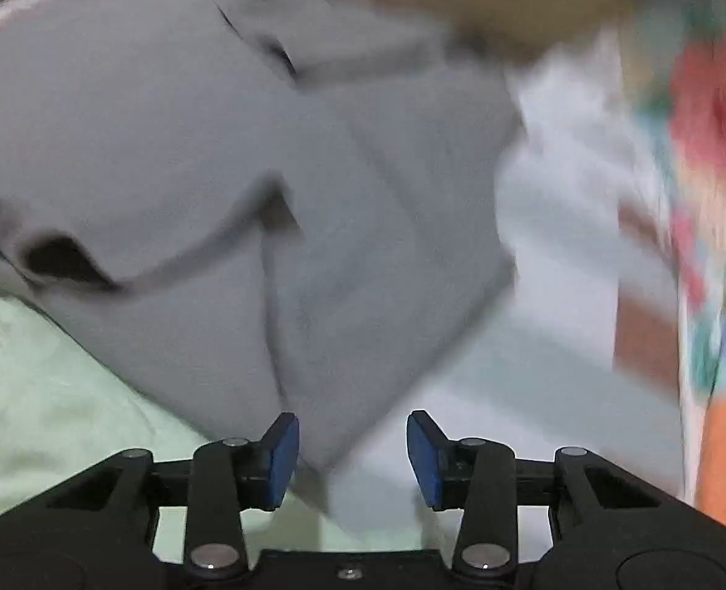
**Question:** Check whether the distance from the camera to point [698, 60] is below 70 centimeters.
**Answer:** Yep

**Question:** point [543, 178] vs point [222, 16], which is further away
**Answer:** Point [222, 16], by depth.

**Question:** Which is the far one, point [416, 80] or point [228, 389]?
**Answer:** I think point [416, 80].

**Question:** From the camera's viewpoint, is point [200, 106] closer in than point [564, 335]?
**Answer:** Nope

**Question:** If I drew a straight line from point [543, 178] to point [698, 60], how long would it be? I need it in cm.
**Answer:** Roughly 25.0 centimeters in a straight line.

